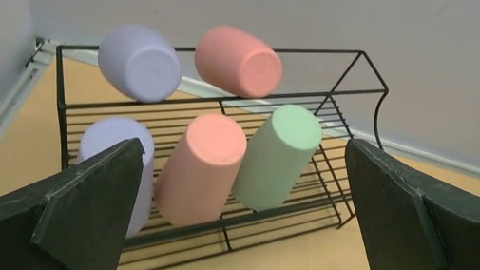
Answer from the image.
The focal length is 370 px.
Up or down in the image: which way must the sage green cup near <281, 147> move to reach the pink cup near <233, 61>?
up
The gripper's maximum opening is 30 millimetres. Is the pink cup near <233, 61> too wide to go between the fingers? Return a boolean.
True
